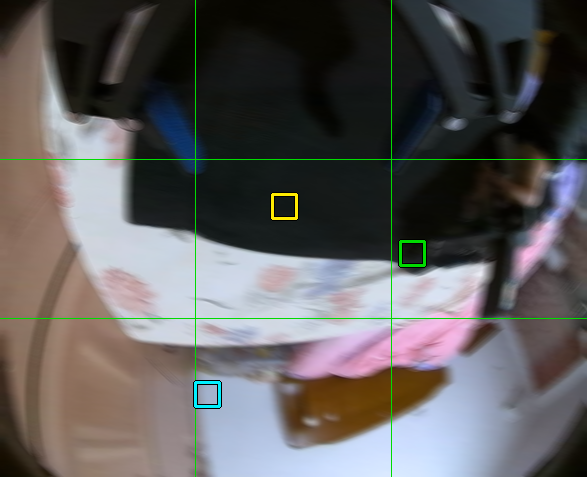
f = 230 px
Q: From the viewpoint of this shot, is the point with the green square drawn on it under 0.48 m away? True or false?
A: True.
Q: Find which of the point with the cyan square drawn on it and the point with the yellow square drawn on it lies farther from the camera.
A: The point with the cyan square drawn on it.
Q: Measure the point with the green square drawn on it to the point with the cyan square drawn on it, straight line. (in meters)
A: 1.706 m.
